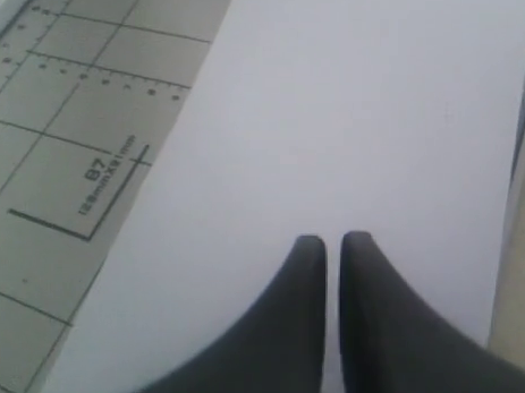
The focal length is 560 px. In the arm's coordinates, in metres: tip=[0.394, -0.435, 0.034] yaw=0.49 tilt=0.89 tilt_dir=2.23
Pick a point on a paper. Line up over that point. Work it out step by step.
Paper: at (353, 102)
Spot straight below the gripper: (355, 317)
Error right in the picture ≈ 0.000 m
Error up in the picture ≈ 0.066 m
Picture right, in the arm's axes = (cos(yaw), sin(yaw)) = (cos(0.49), sin(0.49)) = (0.882, 0.471)
Picture up, in the arm's axes = (-sin(yaw), cos(yaw)) = (-0.471, 0.882)
Move = error right × picture right + error up × picture up = 0.000 × (0.882, 0.471) + 0.066 × (-0.471, 0.882) = (-0.031, 0.058) m
Target = tip + move = (0.394, -0.435) + (-0.031, 0.058) = (0.363, -0.377) m
Length of the move = √((-0.031)² + 0.058²) = 0.066 m
Lined up before the move (within 0.02 m)? 0.066 ≥ 0.02, so no
